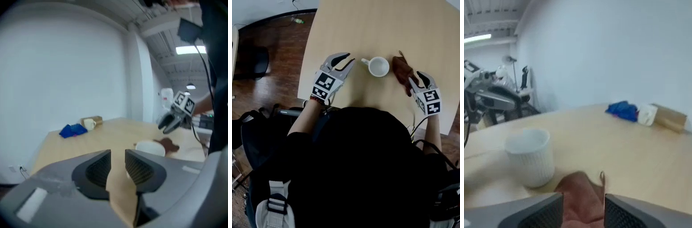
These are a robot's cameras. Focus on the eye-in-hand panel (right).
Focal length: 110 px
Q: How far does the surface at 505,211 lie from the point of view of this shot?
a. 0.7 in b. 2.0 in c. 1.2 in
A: b.
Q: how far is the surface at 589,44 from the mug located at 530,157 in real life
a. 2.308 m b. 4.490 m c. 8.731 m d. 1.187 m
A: d.
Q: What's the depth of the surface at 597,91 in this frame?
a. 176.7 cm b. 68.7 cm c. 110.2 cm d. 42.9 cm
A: c.
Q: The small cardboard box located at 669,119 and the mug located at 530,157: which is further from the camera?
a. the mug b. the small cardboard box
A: b.
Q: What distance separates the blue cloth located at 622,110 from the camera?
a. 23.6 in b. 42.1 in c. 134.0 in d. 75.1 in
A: a.
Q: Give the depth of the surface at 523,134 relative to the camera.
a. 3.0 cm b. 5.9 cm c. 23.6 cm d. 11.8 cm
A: c.
